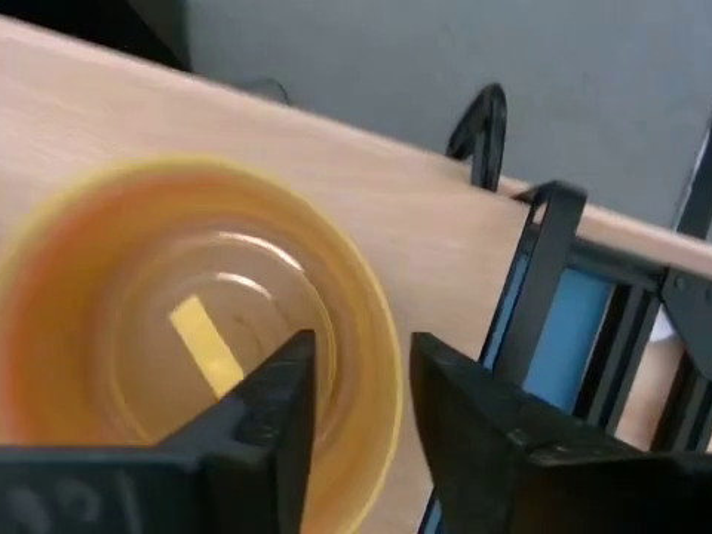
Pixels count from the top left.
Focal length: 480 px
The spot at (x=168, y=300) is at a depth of 0.172 m.
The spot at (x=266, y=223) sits 0.163 m from the camera.
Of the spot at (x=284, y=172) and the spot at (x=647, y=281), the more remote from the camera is the spot at (x=647, y=281).
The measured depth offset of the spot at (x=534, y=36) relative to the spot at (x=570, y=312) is 0.898 m.
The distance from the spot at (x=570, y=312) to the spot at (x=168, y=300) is 0.274 m.
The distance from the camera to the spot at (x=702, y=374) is 0.323 m.
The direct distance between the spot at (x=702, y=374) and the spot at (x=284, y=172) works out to 0.299 m.
